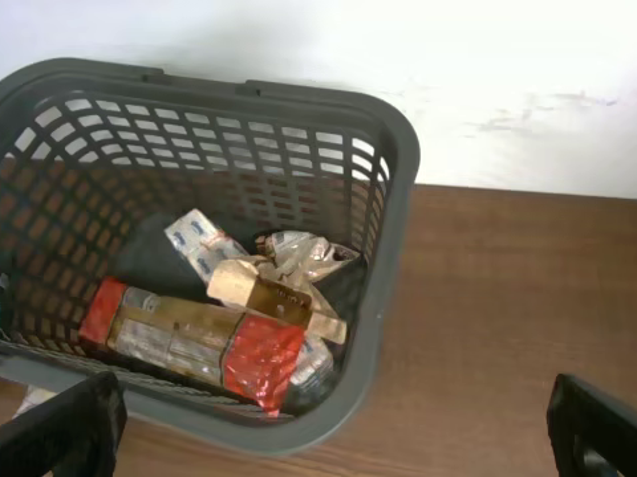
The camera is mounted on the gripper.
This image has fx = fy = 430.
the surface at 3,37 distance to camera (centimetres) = 55
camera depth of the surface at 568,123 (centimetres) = 52
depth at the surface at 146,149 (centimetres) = 53
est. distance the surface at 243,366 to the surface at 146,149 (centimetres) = 29
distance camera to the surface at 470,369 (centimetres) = 54
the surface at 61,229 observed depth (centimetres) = 53
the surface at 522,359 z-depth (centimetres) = 53
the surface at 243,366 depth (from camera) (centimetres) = 45
